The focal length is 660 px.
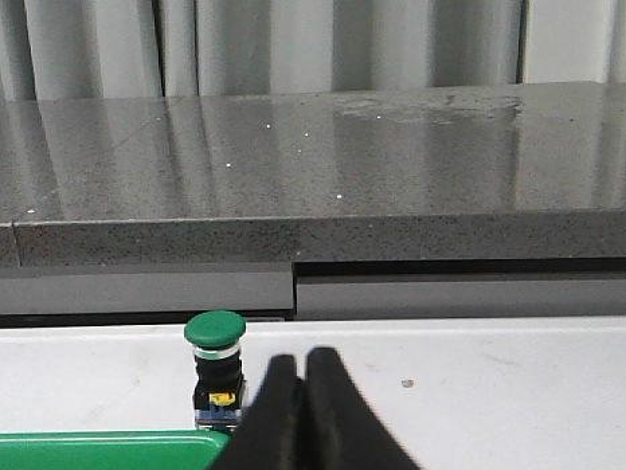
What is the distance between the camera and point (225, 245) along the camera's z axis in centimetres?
53.6

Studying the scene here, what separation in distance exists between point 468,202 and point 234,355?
248mm

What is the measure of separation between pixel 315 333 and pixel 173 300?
12.8cm

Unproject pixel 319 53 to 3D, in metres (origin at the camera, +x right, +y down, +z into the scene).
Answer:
(0.010, -0.304, 1.099)

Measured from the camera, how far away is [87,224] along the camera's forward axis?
532mm

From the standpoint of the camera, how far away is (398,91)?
42.72 inches

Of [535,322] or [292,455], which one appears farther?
[535,322]

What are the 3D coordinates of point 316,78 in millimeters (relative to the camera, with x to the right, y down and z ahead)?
(6, -265, 1117)

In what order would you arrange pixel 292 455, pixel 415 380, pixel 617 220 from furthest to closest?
pixel 617 220
pixel 415 380
pixel 292 455

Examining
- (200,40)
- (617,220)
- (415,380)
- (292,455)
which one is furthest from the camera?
(200,40)

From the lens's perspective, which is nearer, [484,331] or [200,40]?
[484,331]

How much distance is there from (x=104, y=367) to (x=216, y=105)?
0.60m

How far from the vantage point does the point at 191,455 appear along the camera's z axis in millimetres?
388

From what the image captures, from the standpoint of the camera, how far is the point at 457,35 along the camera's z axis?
110.5 cm

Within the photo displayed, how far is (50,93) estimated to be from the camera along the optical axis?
1133 mm

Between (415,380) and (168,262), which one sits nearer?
(415,380)

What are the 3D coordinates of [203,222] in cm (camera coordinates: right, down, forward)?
(-8.8, -1.0, 53.0)

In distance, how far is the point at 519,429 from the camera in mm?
434

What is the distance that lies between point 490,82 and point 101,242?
78.8cm

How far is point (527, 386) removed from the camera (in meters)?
0.47

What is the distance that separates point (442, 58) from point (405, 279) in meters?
0.66

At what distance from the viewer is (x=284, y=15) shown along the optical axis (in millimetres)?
1102

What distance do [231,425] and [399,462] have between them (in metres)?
0.36
